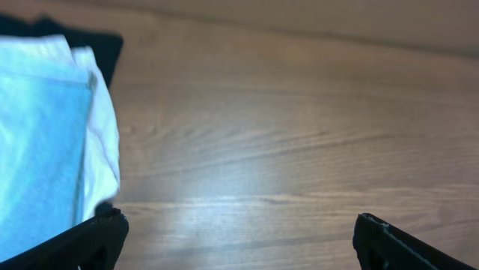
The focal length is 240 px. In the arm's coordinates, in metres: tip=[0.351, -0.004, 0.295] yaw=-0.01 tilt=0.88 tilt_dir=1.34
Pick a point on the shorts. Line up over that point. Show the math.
Shorts: at (36, 135)
Where the gripper would land: (187, 232)
Offset right in the image ≈ -0.202 m
Offset up in the image ≈ 0.108 m
Image right, in the arm's axes = (cos(yaw), sin(yaw)) = (cos(-0.01), sin(-0.01)) = (1.000, -0.010)
Image up, in the arm's axes = (-sin(yaw), cos(yaw)) = (0.010, 1.000)
Move = offset right × image right + offset up × image up = -0.202 × (1.000, -0.010) + 0.108 × (0.010, 1.000) = (-0.201, 0.110) m
Target = tip + move = (0.351, -0.004) + (-0.201, 0.110) = (0.150, 0.106) m
Distance to move = √((-0.201)² + 0.110²) = 0.229 m
Lined up to begin with (within 0.02 m)? 0.229 ≥ 0.02, so no
